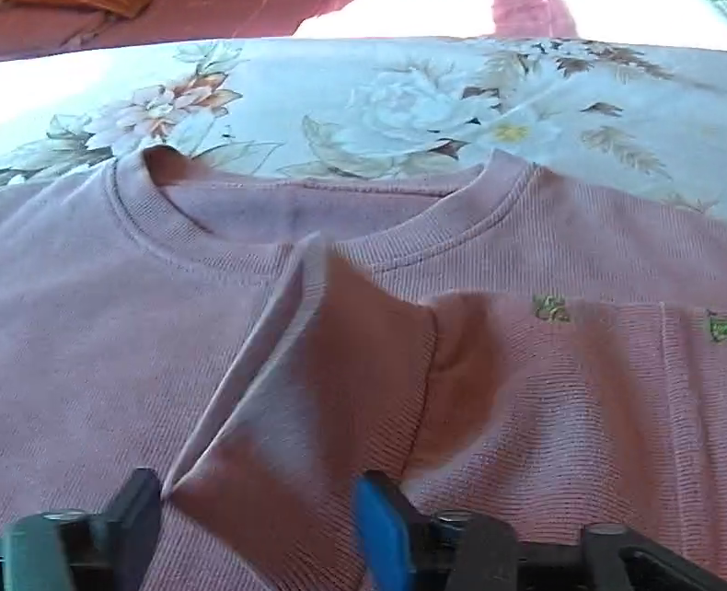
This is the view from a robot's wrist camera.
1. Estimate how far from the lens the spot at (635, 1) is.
~116.4cm
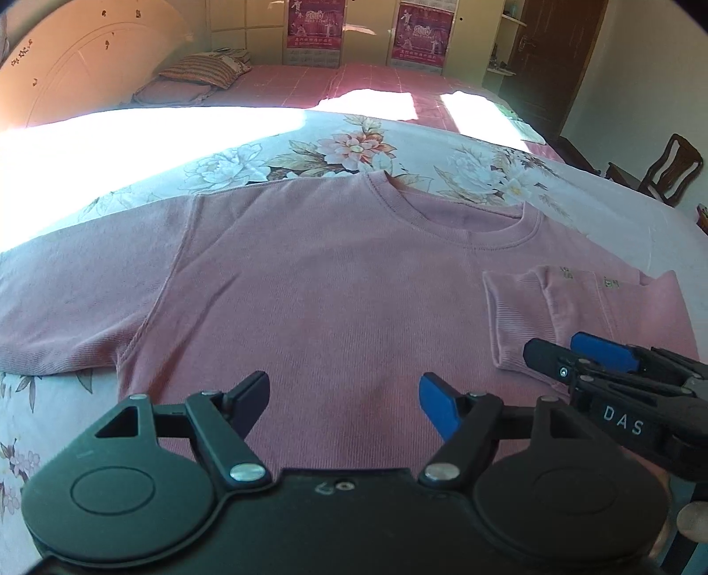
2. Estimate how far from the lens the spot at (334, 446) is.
~17.6cm
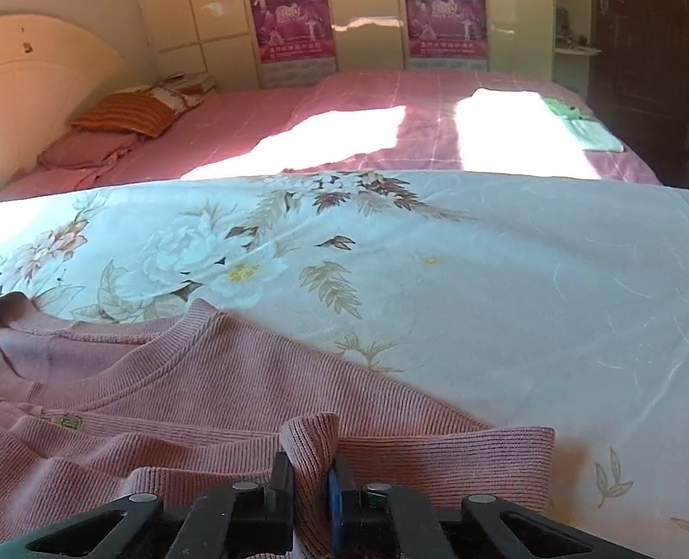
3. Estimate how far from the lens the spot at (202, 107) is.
~181.3cm
